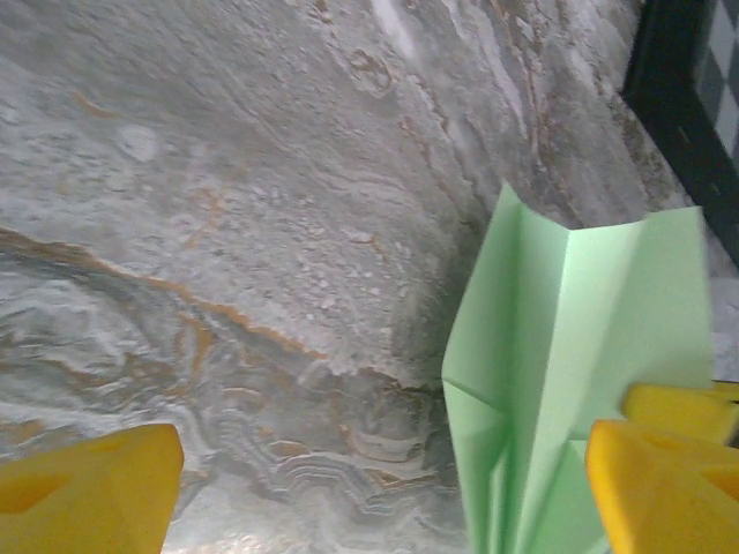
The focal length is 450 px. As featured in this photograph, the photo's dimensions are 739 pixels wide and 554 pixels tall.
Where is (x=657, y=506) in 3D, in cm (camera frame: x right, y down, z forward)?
(4.4, 3.5, 7.0)

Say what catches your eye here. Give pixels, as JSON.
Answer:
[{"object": "paper plane", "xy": [577, 335]}]

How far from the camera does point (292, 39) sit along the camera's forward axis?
0.160 meters

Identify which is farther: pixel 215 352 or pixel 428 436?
pixel 428 436

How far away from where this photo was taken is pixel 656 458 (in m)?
0.071

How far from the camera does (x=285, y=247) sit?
0.162m

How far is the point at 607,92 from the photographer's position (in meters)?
0.300

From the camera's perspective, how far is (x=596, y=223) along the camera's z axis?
0.981 feet

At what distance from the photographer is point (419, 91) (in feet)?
0.648

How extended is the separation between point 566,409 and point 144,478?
0.163 meters

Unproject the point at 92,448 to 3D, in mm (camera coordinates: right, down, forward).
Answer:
(-49, 30, 78)

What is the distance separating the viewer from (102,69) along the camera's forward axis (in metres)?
0.125

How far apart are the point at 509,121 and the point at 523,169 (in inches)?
1.05

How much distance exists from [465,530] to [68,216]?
0.739ft

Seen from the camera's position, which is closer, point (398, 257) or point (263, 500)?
point (263, 500)

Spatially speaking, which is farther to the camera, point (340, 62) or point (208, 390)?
point (340, 62)

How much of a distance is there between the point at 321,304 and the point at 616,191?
9.68 inches

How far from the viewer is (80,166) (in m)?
0.123
